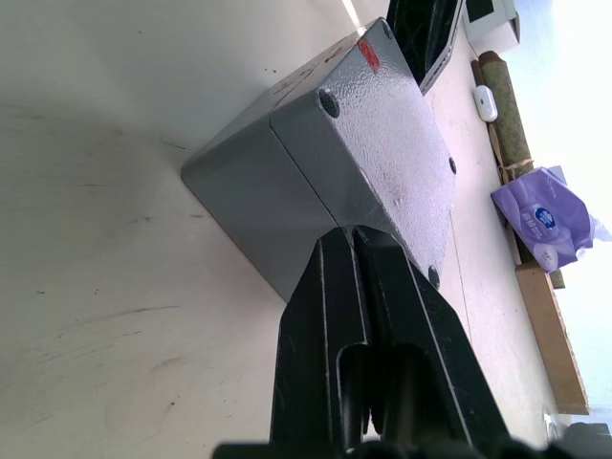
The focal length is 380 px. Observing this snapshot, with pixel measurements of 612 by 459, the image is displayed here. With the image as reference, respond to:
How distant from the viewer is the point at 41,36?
0.093 metres

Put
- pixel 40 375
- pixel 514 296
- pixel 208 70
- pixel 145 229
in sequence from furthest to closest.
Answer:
pixel 514 296 > pixel 208 70 > pixel 145 229 > pixel 40 375

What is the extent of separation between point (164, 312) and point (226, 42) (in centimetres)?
10.8

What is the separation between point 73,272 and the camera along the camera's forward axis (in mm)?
87

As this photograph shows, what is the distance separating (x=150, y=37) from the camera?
0.120m

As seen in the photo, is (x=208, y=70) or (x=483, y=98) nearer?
(x=208, y=70)

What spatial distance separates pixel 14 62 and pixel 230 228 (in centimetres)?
6.9

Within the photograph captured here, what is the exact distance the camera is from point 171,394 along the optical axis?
0.325 ft

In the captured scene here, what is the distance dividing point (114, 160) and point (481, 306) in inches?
12.78

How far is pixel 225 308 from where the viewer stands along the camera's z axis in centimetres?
11.9

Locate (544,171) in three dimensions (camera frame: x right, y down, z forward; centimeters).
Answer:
(28.4, -6.5, 44.0)

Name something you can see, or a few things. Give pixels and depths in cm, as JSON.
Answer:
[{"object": "box wall", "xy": [240, 182], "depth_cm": 10.8}, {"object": "lid", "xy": [382, 143], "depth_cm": 11.1}]

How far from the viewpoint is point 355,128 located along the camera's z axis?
99 mm

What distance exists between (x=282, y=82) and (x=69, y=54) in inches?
2.97

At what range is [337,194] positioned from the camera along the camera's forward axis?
0.100 m

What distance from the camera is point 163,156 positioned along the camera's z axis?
0.373ft

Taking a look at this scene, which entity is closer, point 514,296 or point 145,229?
point 145,229

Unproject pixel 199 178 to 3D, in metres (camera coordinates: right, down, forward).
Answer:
(-0.033, -0.015, 0.114)
